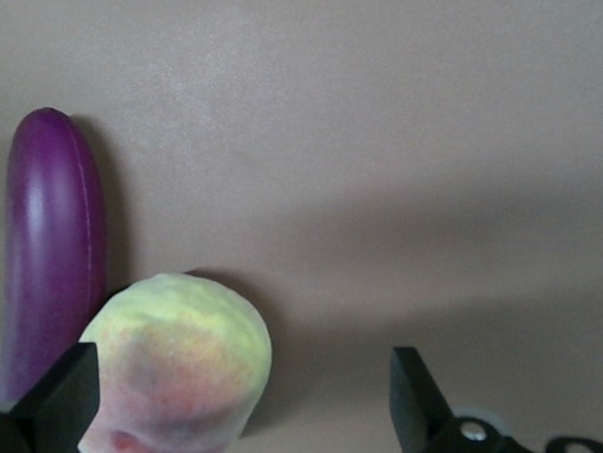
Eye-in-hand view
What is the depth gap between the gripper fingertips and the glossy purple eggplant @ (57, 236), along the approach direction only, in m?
Roughly 0.038 meters.
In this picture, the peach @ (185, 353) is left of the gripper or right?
That's left.
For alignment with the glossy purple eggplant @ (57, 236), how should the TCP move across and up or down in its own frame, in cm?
Move the gripper 7.8 centimeters to the left and 3.1 centimeters up.
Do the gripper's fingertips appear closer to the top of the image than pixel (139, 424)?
Yes.
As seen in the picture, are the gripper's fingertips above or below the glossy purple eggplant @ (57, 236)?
The gripper's fingertips appear below the glossy purple eggplant @ (57, 236) in the picture.
